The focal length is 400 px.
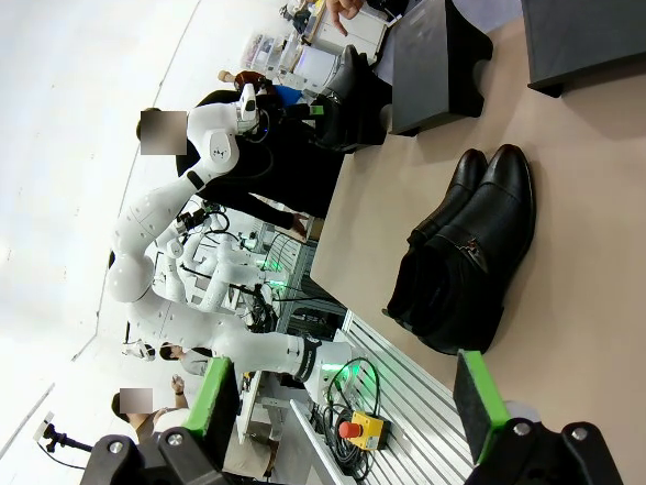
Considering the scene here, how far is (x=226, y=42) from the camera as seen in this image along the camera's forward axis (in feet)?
13.245

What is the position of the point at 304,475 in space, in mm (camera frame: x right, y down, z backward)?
(-57, 683, -1031)

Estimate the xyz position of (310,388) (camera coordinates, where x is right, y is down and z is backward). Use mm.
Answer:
(-37, 418, -1087)

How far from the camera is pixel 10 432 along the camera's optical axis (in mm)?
2024

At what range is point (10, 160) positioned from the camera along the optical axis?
3.402 meters

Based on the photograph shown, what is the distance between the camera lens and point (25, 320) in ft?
12.176

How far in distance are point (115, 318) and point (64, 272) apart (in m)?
0.813

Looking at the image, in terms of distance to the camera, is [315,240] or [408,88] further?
[315,240]

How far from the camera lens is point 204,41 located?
3.946 metres

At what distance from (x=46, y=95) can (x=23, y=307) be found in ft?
7.995

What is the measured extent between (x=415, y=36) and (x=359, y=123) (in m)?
0.316

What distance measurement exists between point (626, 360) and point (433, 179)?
484 mm

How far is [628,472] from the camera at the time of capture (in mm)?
216

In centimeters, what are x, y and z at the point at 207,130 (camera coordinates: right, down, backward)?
(-28.3, -27.5, -92.1)

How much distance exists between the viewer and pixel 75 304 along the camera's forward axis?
393.6cm

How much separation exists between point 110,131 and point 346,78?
12.452ft

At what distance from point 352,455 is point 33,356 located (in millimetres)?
3933

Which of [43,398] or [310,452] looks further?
[43,398]

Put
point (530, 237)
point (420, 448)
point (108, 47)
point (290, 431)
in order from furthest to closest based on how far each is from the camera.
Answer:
point (108, 47)
point (290, 431)
point (420, 448)
point (530, 237)

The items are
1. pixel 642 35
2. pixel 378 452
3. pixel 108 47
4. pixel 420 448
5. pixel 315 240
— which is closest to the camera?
pixel 642 35

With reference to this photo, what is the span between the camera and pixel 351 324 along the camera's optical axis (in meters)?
1.199

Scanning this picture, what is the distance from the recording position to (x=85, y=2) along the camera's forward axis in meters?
3.353

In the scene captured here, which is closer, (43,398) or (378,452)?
(378,452)
